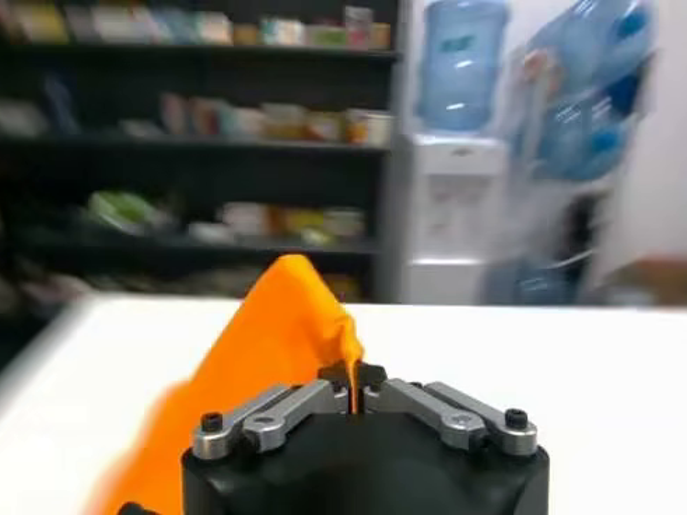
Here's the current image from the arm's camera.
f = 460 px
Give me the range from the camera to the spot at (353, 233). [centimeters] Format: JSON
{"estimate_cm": 186.2}

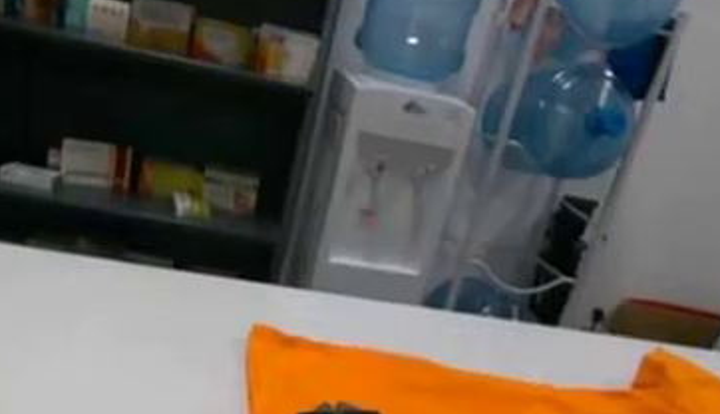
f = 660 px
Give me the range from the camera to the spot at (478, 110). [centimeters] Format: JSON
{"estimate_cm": 186.4}

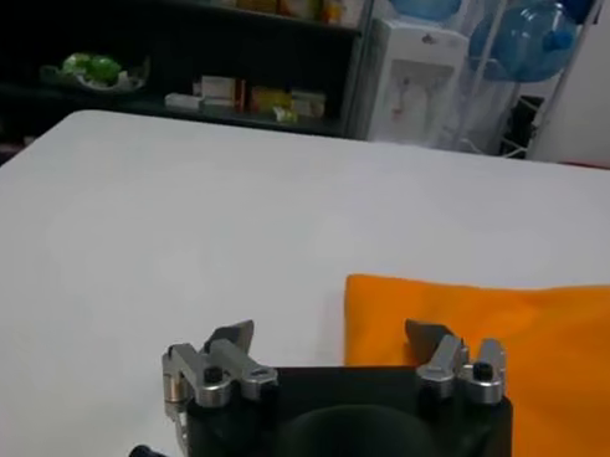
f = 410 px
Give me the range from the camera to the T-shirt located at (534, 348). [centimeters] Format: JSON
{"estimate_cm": 28.3}

